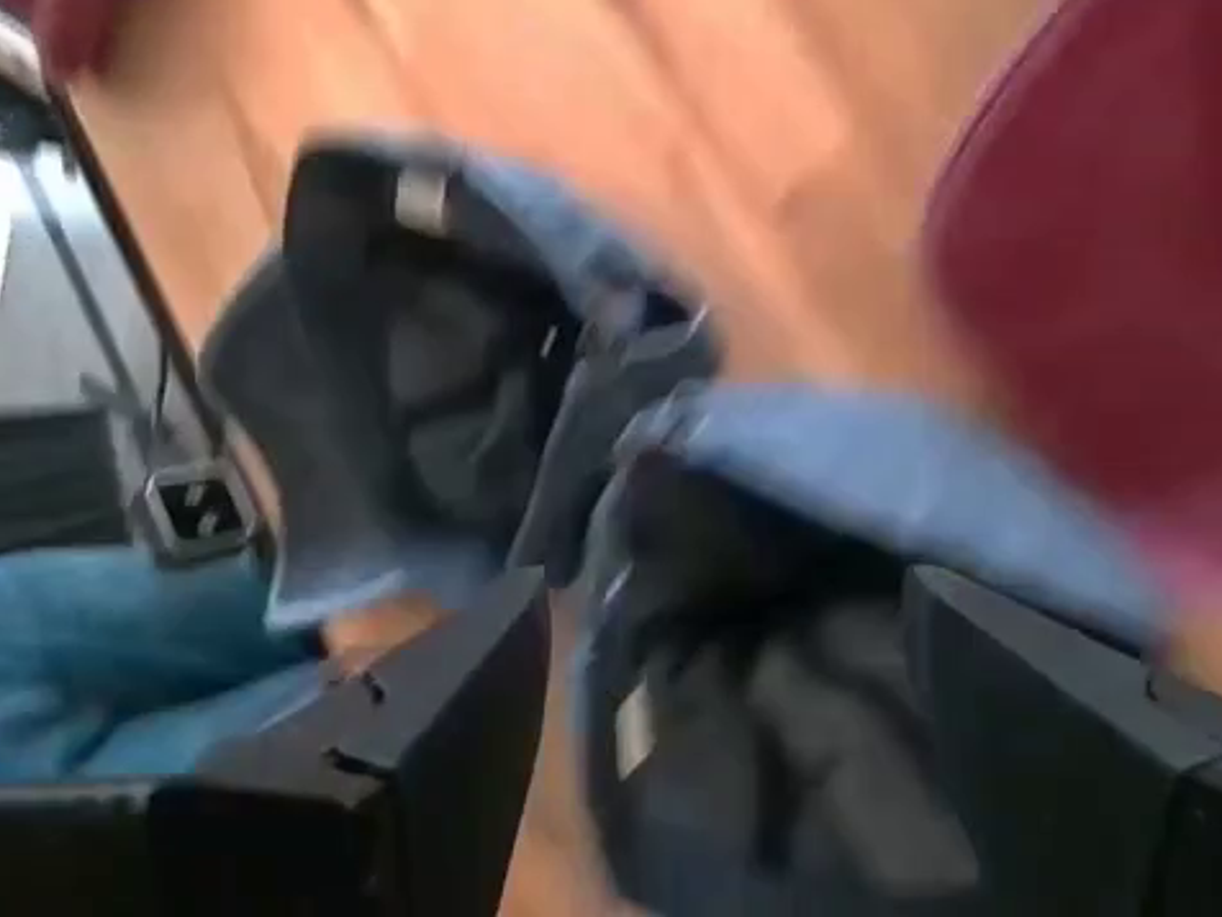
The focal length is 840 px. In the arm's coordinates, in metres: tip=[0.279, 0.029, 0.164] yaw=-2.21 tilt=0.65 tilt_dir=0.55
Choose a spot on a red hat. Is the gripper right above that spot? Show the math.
Red hat: at (1197, 235)
Spot straight below the gripper: (979, 485)
Error right in the image ≈ 0.038 m
Error up in the image ≈ 0.062 m
Image right, in the arm's axes = (cos(yaw), sin(yaw)) = (cos(-2.21), sin(-2.21)) = (-0.597, -0.803)
Image up, in the arm's axes = (-sin(yaw), cos(yaw)) = (0.803, -0.597)
Move = error right × image right + error up × image up = 0.038 × (-0.597, -0.803) + 0.062 × (0.803, -0.597) = (0.027, -0.068) m
Goal = tip + move = (0.279, 0.029) + (0.027, -0.068) = (0.306, -0.039) m
Distance to move = √(0.027² + (-0.068)²) = 0.073 m
Lined up (within 0.02 m)? 0.073 ≥ 0.02, so no
